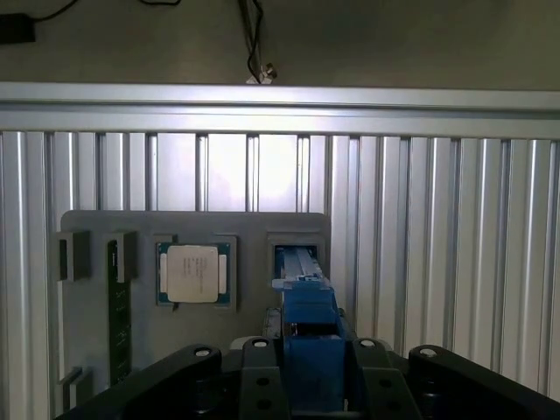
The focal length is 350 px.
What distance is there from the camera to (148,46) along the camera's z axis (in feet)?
3.514

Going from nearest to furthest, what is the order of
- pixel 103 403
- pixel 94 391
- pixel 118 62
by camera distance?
pixel 103 403, pixel 94 391, pixel 118 62

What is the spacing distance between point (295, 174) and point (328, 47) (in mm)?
949

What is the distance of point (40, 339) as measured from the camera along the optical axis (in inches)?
10.60

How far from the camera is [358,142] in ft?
0.882

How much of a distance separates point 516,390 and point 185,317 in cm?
22.8

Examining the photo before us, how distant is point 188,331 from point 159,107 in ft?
0.574

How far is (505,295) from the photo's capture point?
0.274 meters

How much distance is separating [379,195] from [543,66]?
3.969 feet

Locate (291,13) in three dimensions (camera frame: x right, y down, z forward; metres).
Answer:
(0.038, -0.625, 1.065)

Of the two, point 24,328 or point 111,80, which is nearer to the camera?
point 24,328

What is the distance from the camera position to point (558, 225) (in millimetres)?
273

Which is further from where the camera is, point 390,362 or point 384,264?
point 384,264

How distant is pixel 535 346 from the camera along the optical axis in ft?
0.904

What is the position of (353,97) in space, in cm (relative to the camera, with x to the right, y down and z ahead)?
(5.7, -9.0, 26.5)

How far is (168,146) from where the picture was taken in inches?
10.42

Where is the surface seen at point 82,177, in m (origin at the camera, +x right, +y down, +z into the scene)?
(-0.153, -0.029, 0.265)

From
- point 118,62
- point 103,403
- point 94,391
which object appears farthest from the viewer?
point 118,62

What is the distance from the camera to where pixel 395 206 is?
0.270 m

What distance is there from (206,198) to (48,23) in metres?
1.187

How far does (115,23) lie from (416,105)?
1.135m

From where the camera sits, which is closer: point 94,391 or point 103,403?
point 103,403

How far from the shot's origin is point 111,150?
264 millimetres
